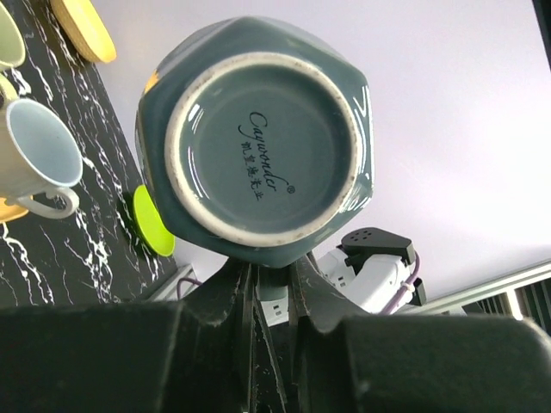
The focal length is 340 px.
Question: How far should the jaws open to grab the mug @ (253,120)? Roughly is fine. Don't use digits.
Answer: six centimetres

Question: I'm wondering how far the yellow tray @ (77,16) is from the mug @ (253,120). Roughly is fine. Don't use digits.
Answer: seventy-eight centimetres

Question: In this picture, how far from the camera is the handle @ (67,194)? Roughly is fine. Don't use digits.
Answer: thirty-two centimetres

